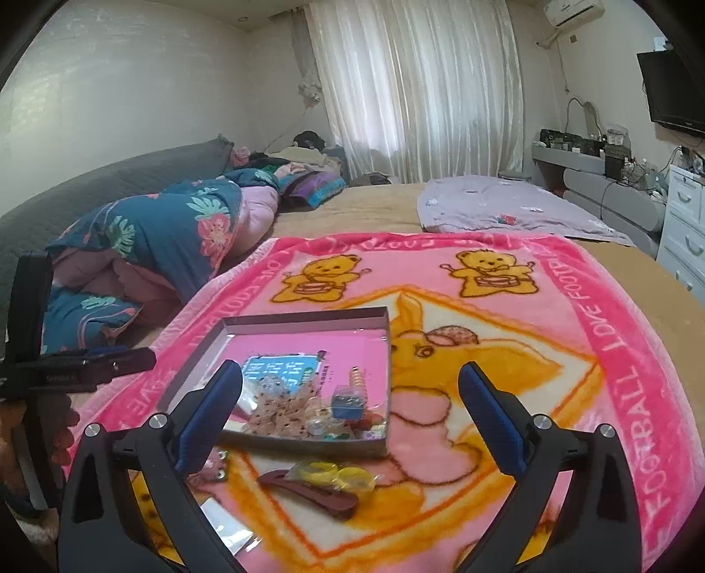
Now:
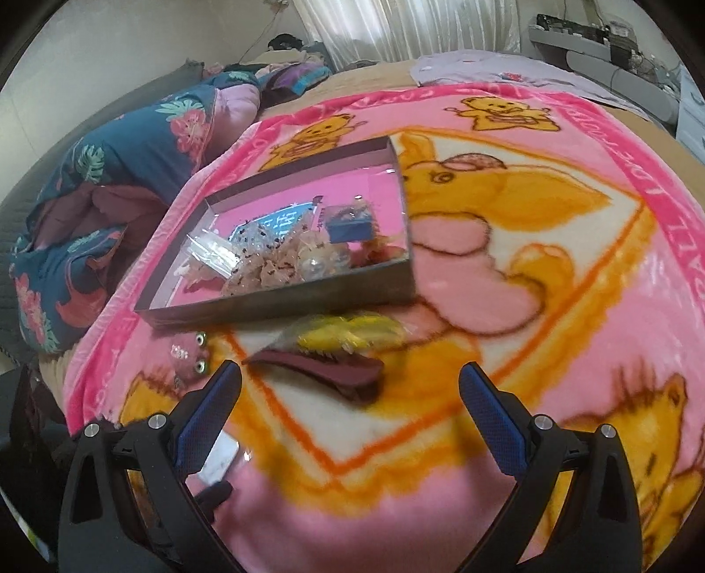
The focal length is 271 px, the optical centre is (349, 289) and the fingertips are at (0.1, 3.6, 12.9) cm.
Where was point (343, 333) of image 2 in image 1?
[335, 479]
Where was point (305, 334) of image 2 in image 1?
[309, 476]
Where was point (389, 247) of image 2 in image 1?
[373, 414]
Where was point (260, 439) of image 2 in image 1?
[268, 532]
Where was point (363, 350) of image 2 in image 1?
[347, 489]
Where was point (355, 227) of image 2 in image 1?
[352, 410]
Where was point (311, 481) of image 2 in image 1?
[302, 561]
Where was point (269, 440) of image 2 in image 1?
[274, 534]
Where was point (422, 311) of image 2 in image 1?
[389, 465]
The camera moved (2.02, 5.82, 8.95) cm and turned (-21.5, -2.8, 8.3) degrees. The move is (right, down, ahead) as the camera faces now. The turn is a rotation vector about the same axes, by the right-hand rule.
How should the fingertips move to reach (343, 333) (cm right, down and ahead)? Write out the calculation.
Match in image 1: (335, 479)
Lens distortion: too large to triangulate
Estimated depth ≈ 15.5 cm
Right of the camera = (x − centre x) × depth ÷ focal length = (343 − 349) × 15.5 ÷ 271 = -0.3 cm
Down from the camera = (y − centre y) × depth ÷ focal length = (333 − 289) × 15.5 ÷ 271 = 2.5 cm
From the fingertips = (right, down, depth) − fingertips = (-0.3, 2.5, 15.5) − (0.1, 3.6, 12.9) = (-0.4, -1.1, 2.6) cm
Between the fingers? no
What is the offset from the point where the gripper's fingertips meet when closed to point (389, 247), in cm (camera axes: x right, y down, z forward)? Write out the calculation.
Match in image 1: (373, 414)
Lens distortion: too large to triangulate
Estimated depth ≈ 21.6 cm
Right of the camera = (x − centre x) × depth ÷ focal length = (389 − 349) × 21.6 ÷ 271 = 3.2 cm
Down from the camera = (y − centre y) × depth ÷ focal length = (247 − 289) × 21.6 ÷ 271 = -3.3 cm
From the fingertips = (right, down, depth) − fingertips = (3.2, -3.3, 21.6) − (0.1, 3.6, 12.9) = (3.1, -6.9, 8.7) cm
Between the fingers? no
